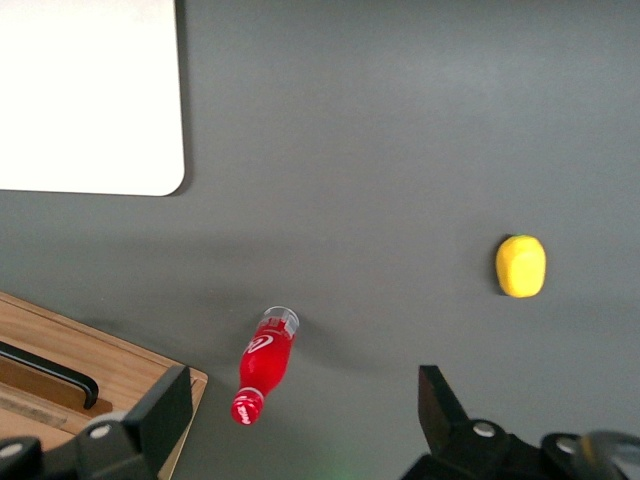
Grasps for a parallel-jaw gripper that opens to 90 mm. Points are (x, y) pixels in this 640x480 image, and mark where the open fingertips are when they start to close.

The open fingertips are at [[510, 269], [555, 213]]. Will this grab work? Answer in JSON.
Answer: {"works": false, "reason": "finger_hits_object"}

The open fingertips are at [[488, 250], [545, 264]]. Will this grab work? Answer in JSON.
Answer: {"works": true}

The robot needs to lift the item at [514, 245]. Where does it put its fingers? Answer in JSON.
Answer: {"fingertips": [[495, 290], [538, 235]]}

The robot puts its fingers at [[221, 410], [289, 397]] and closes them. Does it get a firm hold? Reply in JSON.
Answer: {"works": true}

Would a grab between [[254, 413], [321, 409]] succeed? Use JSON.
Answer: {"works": false, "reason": "slips"}

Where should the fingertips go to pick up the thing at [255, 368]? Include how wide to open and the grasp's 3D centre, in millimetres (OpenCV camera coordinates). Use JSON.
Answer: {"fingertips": [[218, 394], [285, 389]], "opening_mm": 69, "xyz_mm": [-73, 152, 386]}

